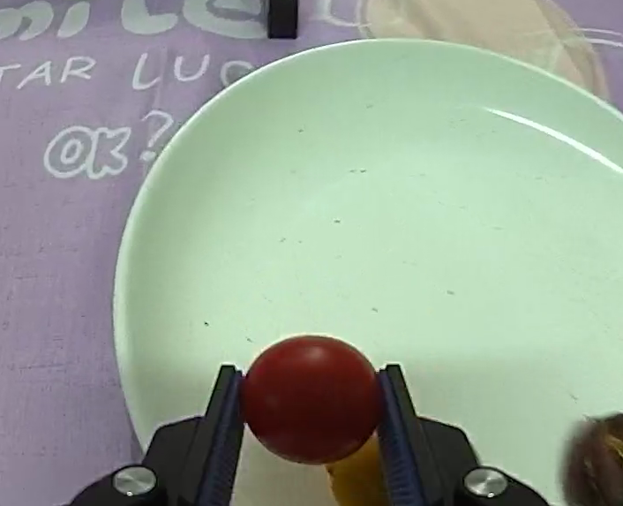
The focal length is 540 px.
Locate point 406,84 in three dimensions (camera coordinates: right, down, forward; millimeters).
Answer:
(44, -77, 239)

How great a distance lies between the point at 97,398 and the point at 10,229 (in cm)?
8.3

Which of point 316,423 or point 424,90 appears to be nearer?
point 316,423

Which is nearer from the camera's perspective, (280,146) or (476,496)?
(476,496)

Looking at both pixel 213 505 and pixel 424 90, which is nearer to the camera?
pixel 213 505

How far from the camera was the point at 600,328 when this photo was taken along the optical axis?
19.7cm

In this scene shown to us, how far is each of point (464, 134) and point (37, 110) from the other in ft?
0.66

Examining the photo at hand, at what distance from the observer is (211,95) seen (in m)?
0.24

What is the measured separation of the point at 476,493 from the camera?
0.07 metres

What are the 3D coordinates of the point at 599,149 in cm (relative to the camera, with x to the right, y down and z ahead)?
(14.2, -5.0, 23.7)

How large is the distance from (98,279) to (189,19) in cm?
16.7

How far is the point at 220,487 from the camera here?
8.7 cm

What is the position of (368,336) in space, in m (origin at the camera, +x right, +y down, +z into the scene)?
(0.020, 0.029, 0.186)

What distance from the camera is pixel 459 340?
189 mm

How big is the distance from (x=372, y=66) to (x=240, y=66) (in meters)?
0.07

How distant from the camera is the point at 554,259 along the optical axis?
0.699ft

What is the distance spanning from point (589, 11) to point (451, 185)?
0.22 meters

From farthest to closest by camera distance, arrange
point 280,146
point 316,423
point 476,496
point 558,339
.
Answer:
point 280,146
point 558,339
point 316,423
point 476,496

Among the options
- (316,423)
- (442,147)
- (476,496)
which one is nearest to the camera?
(476,496)

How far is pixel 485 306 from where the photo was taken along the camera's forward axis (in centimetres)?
19.8

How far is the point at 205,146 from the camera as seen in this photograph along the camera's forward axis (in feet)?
0.64

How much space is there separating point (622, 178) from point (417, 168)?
10.6 cm

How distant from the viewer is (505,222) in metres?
0.22
